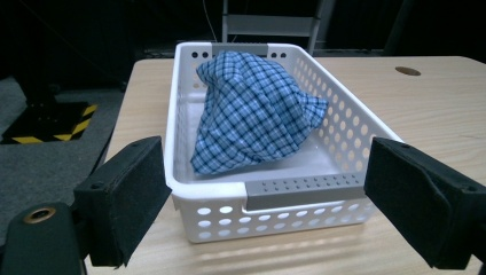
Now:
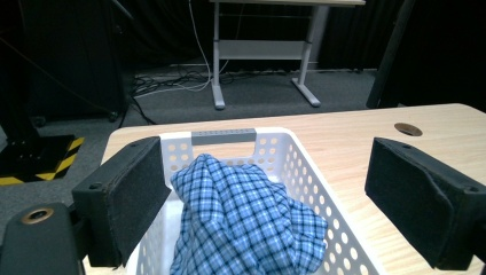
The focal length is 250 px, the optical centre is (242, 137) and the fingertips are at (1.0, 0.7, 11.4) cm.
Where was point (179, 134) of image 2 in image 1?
[200, 43]
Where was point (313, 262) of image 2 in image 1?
[315, 118]
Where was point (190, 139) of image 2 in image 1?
[211, 48]
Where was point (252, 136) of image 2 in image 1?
[264, 50]
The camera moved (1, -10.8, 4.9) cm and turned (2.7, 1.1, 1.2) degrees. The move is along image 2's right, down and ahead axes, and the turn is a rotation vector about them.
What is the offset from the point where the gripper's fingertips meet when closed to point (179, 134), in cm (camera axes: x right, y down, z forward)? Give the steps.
Match in image 1: (200, 43)
Lens distortion: small
With the camera's turn undone = (200, 43) rotated by (-2.7, -1.1, -1.2) degrees = (194, 57)
Disparity in y = 57 - 134 = -77 px
Pixels from centre = 57 - 137 = -80 px
Depth = (focal length * move down - pixels from centre * move ahead) / disparity = (250 * (-10.8) - (-80) * 4.9) / (-77) = (-2700 - (-392)) / (-77) = -2308 / (-77) = 30.0 cm
Right of the camera = (x - centre x) * depth / focal length = (179 - 242) * 30.0 / 250 = -7.6 cm
Down from the camera = (y - centre y) * depth / focal length = (134 - 137) * 30.0 / 250 = -0.4 cm
From the fingertips = (right, down, depth) - fingertips = (-7.6, -0.4, 30.0) - (1.0, 0.7, 11.4) = (-8.6, -1.1, 18.6) cm
Between the fingers? no
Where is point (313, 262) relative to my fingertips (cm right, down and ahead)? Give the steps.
Match in image 1: (315, 118)
Lens distortion: small
With the camera's turn undone = (315, 118) rotated by (-2.7, -1.1, -1.2) degrees = (309, 128)
Disparity in y = 128 - 262 = -134 px
Pixels from centre = 128 - 137 = -9 px
Depth = (focal length * move down - pixels from centre * move ahead) / disparity = (250 * (-10.8) - (-9) * 4.9) / (-134) = (-2700 - (-44.1)) / (-134) = -2655.9 / (-134) = 19.8 cm
Right of the camera: about 5.7 cm
Down from the camera: about 10.0 cm
From the fingertips = (right, down, depth) - fingertips = (5.7, 10.0, 19.8) - (1.0, 0.7, 11.4) = (4.7, 9.3, 8.4) cm
Between the fingers? no
